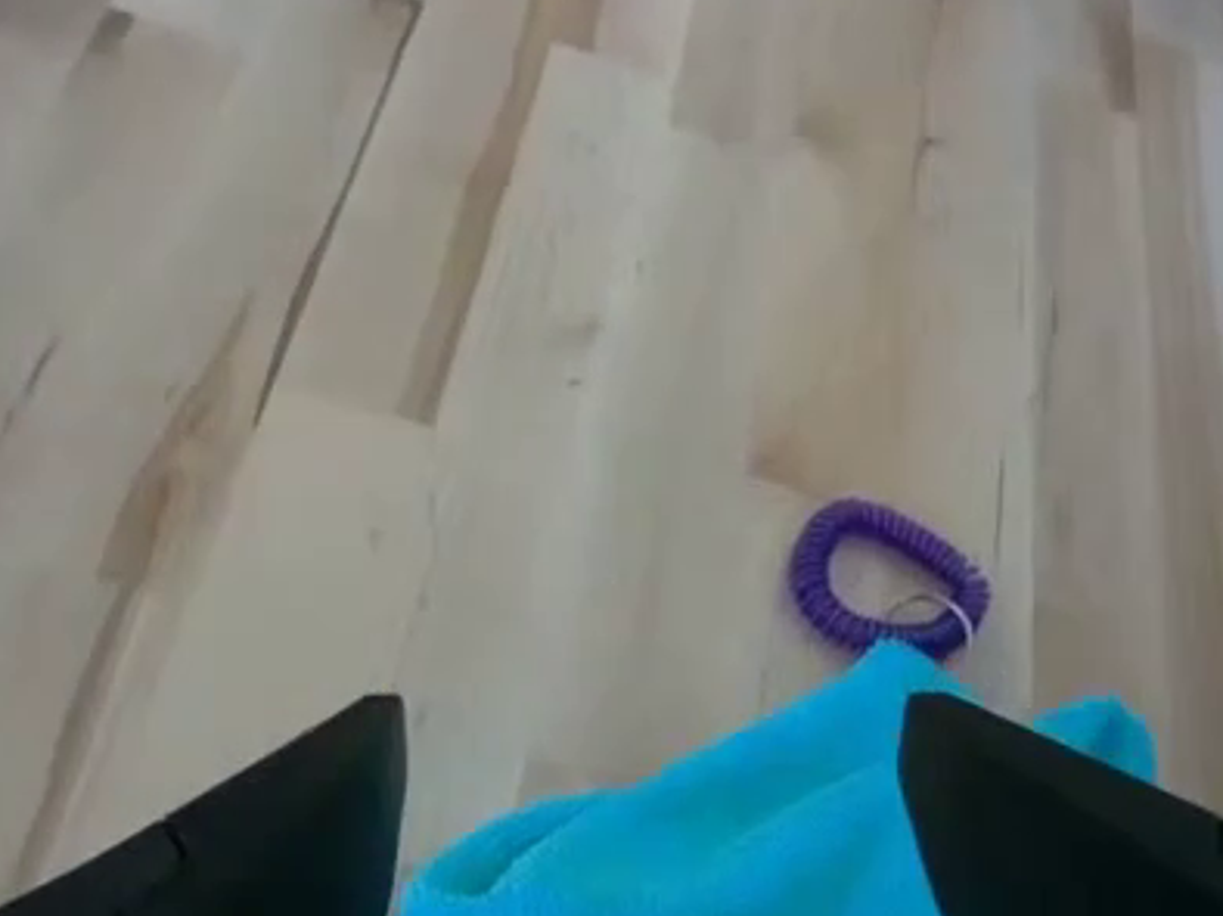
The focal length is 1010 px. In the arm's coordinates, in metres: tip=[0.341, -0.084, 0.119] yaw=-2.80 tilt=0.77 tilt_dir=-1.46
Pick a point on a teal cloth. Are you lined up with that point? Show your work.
Teal cloth: at (749, 889)
Going straight down, the gripper lands at: (512, 849)
Error right in the image: about 0.043 m
Error up in the image: about -0.009 m
Image right, in the arm's axes = (cos(yaw), sin(yaw)) = (cos(-2.80), sin(-2.80)) = (-0.942, -0.335)
Image up, in the arm's axes = (-sin(yaw), cos(yaw)) = (0.335, -0.942)
Move = error right * image right + error up * image up = 0.043 * (-0.942, -0.335) + (-0.009) * (0.335, -0.942) = (-0.044, -0.006) m
Target = tip + move = (0.341, -0.084) + (-0.044, -0.006) = (0.297, -0.090) m
Distance to move = sqrt((-0.044)^2 + (-0.006)^2) = 0.044 m
Lined up (within 0.02 m)? 0.044 >= 0.02, so no
